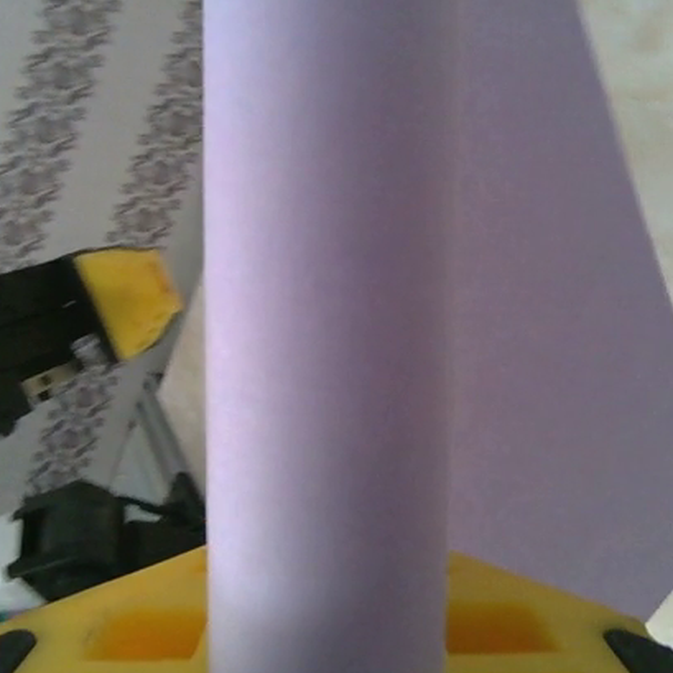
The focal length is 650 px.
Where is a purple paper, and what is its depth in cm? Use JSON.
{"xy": [329, 9], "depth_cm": 4.4}
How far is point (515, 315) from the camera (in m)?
0.12
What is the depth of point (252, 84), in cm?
4.7
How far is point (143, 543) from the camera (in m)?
0.53
